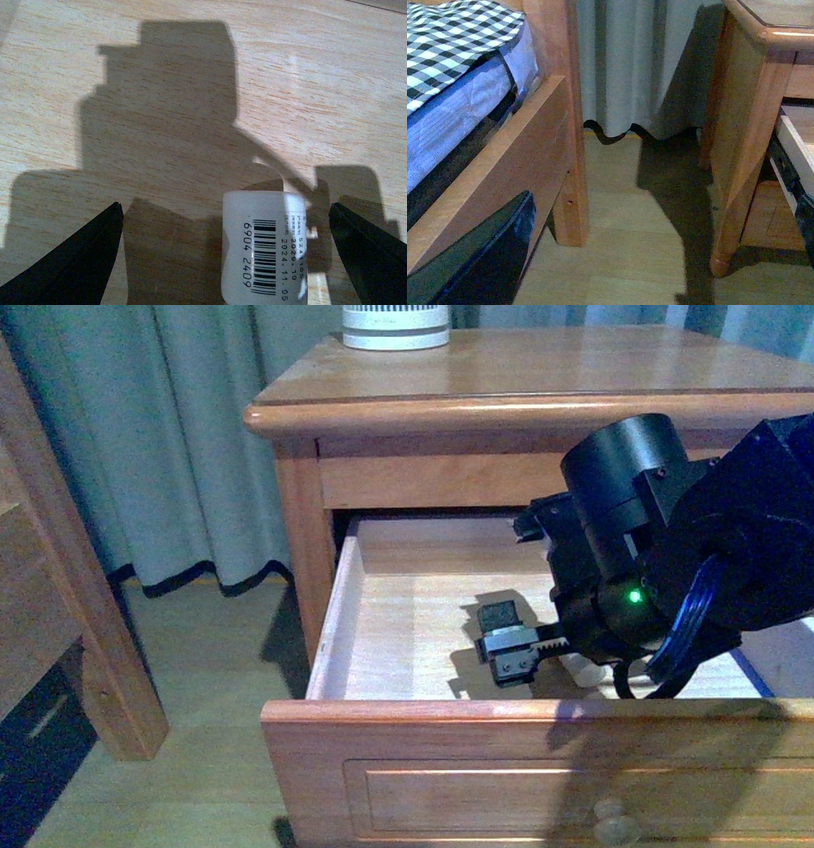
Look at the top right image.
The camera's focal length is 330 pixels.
Check whether the checked cover near (431, 43) lies right of the TCP.
No.
Suppose you drive the end effector forward by 10cm. Would you still come up short of the checked cover near (431, 43)?
Yes.
